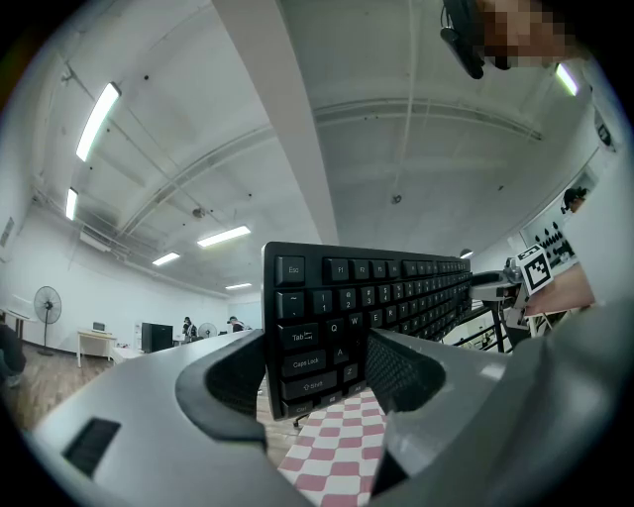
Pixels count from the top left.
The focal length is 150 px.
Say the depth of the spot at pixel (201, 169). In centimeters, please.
Maybe 184.6 centimeters.

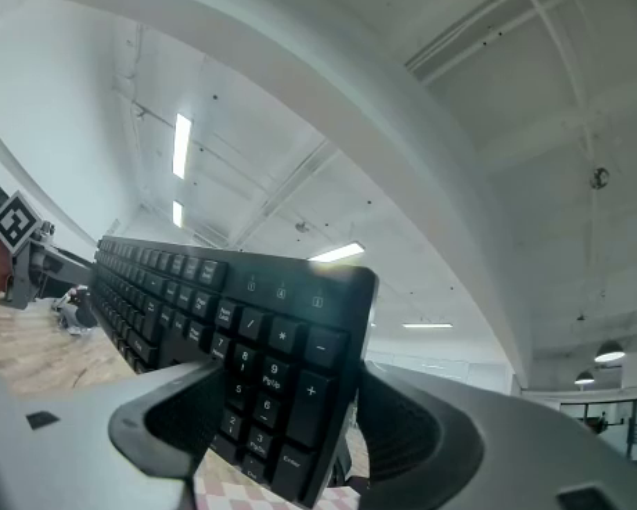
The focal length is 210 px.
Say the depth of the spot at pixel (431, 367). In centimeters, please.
Maybe 496.6 centimeters.

